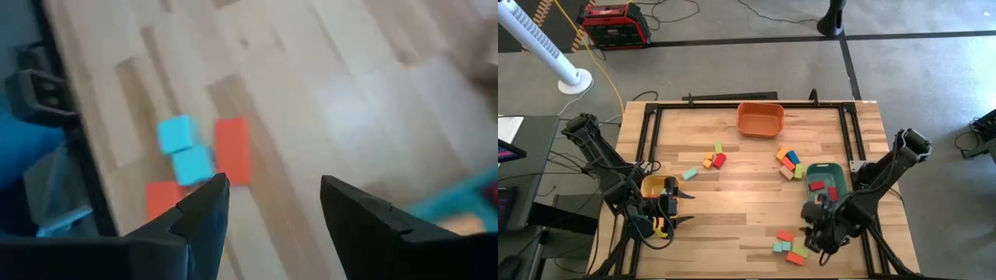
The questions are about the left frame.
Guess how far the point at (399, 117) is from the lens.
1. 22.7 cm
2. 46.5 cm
1

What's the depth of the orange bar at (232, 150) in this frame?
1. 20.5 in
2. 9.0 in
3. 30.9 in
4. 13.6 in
2

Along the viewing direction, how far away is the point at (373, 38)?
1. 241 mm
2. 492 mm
1

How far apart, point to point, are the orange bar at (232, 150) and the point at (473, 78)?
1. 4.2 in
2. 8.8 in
2

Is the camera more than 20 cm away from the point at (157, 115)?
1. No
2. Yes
2

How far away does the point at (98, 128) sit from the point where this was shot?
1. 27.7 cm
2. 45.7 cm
1

